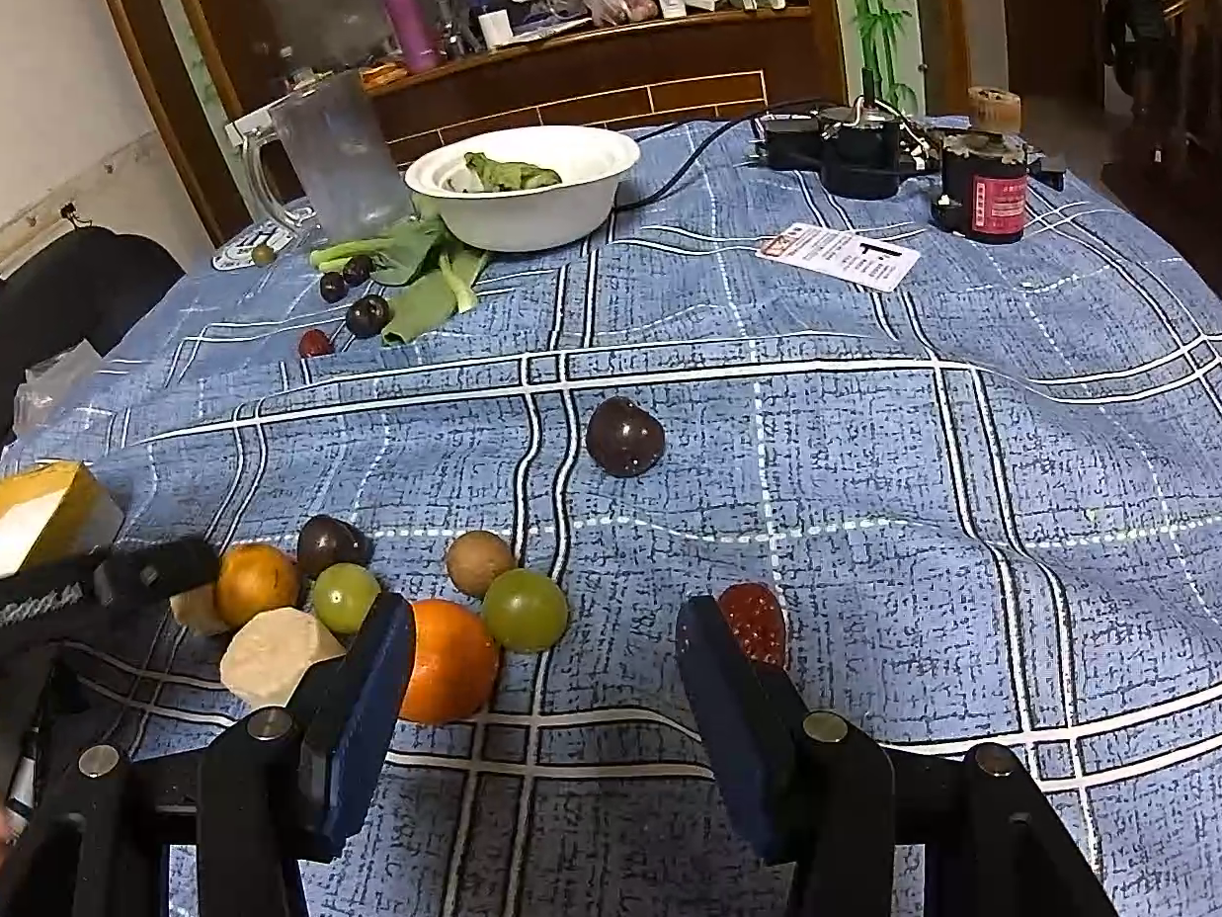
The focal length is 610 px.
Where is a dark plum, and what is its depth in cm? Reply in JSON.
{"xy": [623, 437], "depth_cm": 20.8}
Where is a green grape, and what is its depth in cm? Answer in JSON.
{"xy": [525, 607], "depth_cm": 16.2}
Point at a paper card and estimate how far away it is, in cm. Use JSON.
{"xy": [839, 254], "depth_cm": 29.2}
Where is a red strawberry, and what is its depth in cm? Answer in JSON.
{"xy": [752, 622], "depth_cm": 14.4}
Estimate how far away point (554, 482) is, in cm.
21.7
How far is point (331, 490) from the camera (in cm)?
24.8
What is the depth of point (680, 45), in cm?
83.4
